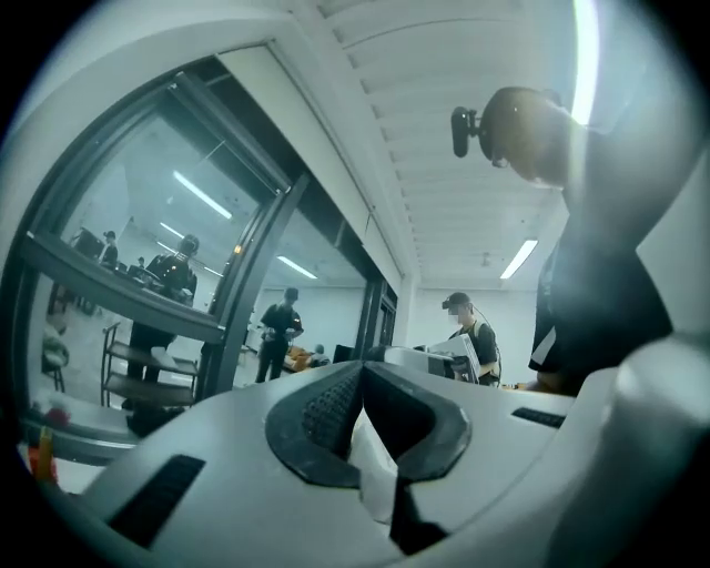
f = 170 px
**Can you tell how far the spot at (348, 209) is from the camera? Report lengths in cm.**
134.5 centimetres

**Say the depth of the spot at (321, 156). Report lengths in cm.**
99.4 centimetres

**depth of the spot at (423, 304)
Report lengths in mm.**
3406 millimetres

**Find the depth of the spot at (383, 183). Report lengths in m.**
1.517 metres

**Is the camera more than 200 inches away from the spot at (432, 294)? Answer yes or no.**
no

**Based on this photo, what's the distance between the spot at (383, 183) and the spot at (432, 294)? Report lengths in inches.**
105.7 inches

